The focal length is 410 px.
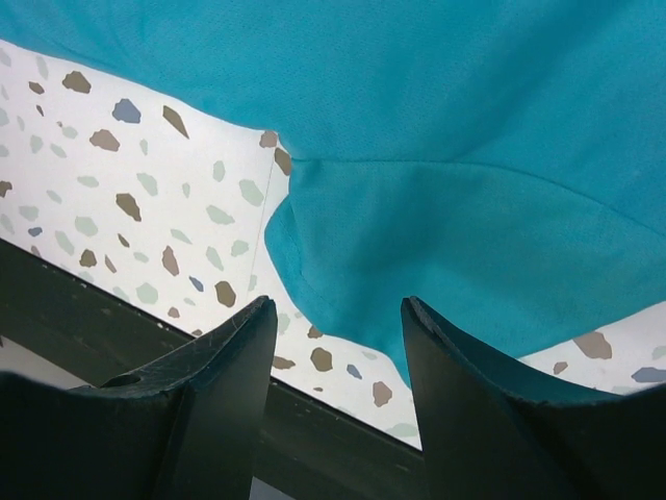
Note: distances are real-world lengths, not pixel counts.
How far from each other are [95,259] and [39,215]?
0.049 metres

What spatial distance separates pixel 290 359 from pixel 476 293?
126mm

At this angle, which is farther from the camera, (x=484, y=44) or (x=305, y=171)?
(x=305, y=171)

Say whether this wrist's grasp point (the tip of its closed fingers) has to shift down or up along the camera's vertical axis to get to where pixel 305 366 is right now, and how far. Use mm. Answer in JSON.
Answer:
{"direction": "down", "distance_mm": 50}

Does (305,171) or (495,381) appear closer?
(495,381)

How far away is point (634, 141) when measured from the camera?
0.140 metres

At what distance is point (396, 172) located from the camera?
16.9 centimetres

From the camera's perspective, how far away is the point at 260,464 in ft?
1.027

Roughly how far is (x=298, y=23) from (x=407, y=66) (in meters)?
0.046

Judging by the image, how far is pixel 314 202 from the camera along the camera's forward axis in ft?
0.601

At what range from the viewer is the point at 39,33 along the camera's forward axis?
19.8 cm

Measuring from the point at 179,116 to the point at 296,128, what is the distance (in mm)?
67

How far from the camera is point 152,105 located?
0.204 meters

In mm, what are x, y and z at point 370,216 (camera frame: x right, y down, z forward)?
(13, -17, 176)

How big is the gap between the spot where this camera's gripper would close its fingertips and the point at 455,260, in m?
0.064

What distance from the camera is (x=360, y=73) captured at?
0.523ft

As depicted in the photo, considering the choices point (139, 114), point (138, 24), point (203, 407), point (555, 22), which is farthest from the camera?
point (139, 114)

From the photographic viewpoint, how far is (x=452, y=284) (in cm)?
18.9

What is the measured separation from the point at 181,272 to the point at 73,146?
0.095m

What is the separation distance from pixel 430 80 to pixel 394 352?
134 mm

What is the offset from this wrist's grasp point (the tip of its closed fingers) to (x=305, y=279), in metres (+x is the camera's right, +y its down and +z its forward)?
(-0.016, -0.006, 0.054)

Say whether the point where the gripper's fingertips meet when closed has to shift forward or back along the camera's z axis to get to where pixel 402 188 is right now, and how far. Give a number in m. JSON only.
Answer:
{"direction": "forward", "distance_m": 0.020}

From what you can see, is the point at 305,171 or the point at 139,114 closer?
the point at 305,171

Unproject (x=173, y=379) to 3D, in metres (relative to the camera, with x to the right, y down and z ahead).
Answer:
(-0.031, 0.023, 0.075)

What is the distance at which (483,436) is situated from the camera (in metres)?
0.065

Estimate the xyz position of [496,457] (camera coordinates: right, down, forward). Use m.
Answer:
(0.023, 0.030, 0.061)

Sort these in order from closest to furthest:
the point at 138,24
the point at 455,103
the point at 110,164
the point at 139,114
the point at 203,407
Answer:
the point at 203,407 → the point at 455,103 → the point at 138,24 → the point at 139,114 → the point at 110,164
